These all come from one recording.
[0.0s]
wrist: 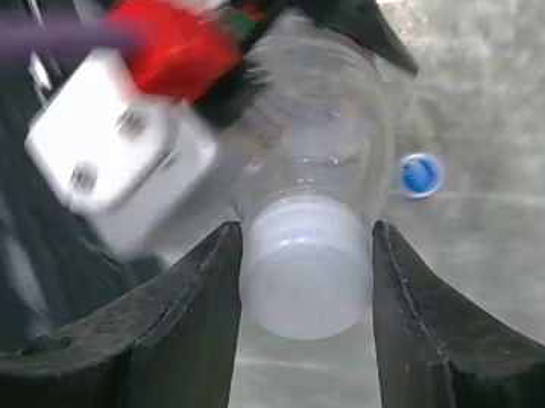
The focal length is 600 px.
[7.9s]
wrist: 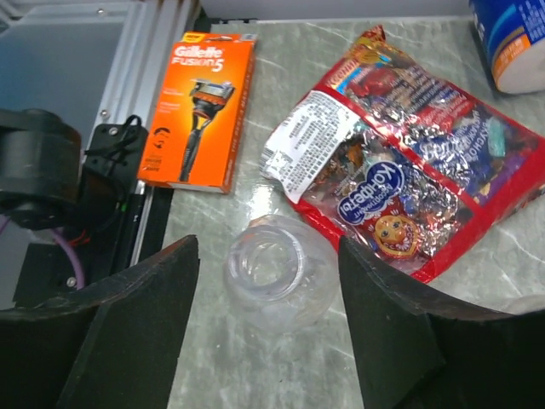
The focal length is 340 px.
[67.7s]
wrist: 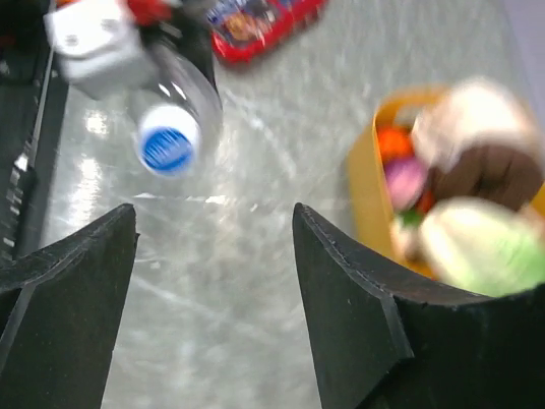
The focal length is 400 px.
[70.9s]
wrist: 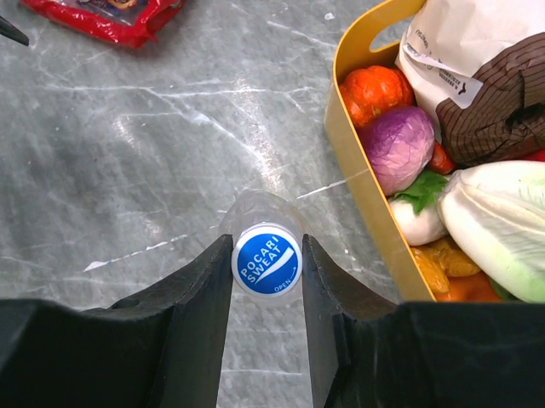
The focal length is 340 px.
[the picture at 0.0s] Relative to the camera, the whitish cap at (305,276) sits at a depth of 5.1 in.
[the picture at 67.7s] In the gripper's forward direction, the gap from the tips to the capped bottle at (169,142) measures 1.9 in.
